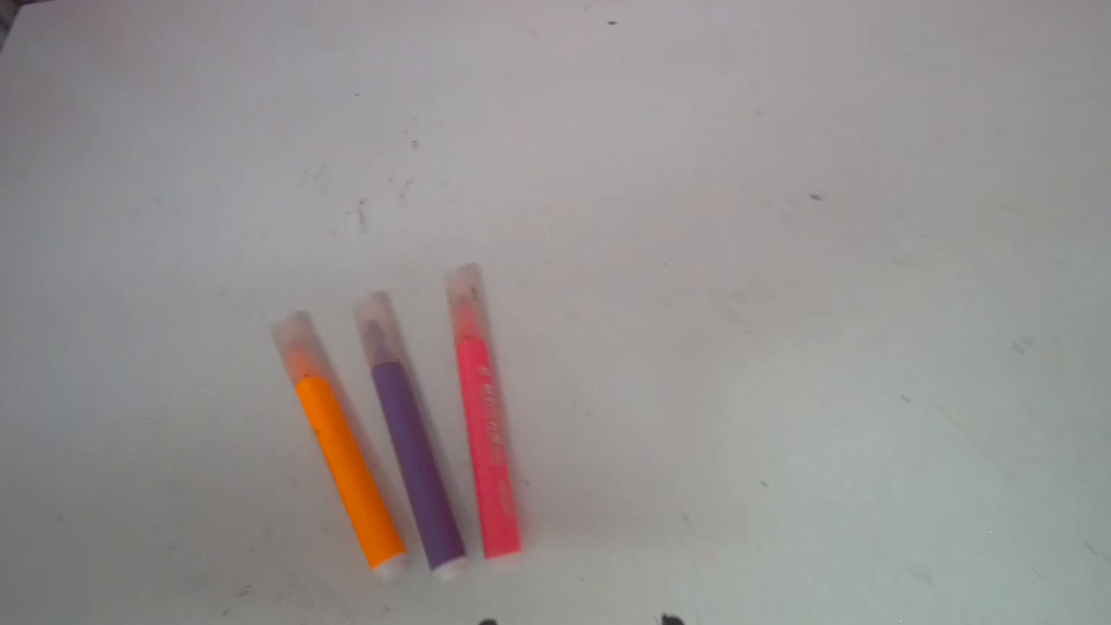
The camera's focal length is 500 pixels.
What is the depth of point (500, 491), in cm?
21.2
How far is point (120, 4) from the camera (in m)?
0.370
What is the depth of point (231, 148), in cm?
30.9
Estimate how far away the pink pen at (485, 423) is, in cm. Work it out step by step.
Real span ≈ 13.5 cm
Edges: (463, 266), (505, 557)
Span in the image = √((505 − 463)² + (557 − 266)²) = 294 px
Distance = focal length × real span ÷ span in the image = 500 × 13.5 ÷ 294 = 23.0 cm
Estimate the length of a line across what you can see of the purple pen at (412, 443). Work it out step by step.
Real span ≈ 14.0 cm
Edges: (368, 297), (452, 577)
Span in the image = √((452 − 368)² + (577 − 297)²) = 292 px
